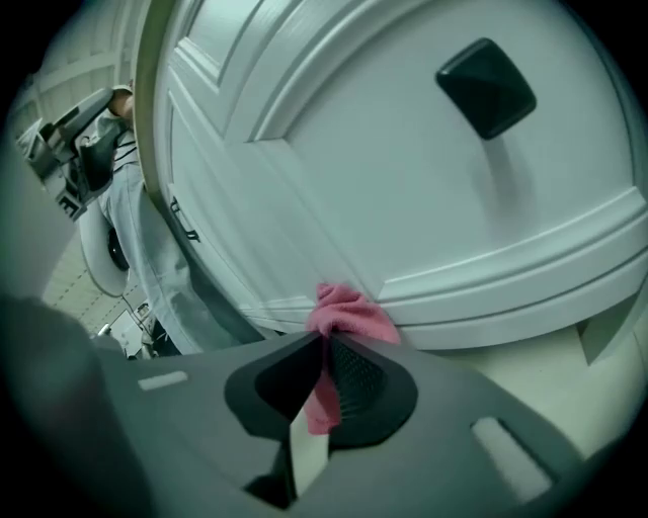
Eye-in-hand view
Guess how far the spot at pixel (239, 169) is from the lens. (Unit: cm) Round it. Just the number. 11
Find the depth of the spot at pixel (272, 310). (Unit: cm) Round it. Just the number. 30
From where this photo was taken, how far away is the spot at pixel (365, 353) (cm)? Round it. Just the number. 7
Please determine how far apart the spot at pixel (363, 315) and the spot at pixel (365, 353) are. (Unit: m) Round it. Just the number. 0.05
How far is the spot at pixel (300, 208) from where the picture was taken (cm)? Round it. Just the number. 11
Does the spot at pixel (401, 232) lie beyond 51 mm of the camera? Yes.
